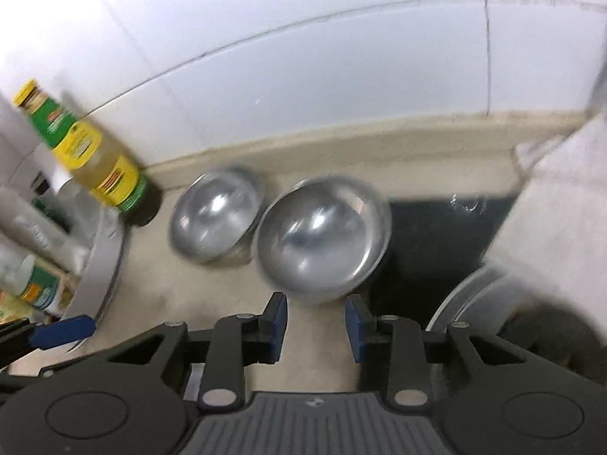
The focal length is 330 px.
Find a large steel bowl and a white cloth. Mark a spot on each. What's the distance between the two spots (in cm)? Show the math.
Large steel bowl: at (322, 238), depth ~ 28.9 cm
White cloth: at (574, 234), depth ~ 20.5 cm
Gap in the image plane ~ 20.7 cm
Depth gap = 28.9 - 20.5 = 8.4 cm
Total distance = sqrt(gap in the image plane**2 + depth gap**2) = sqrt(20.7**2 + 8.4**2) = 22.3 cm
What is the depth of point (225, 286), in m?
0.327
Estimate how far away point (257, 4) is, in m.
0.223
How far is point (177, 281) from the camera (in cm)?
35.2
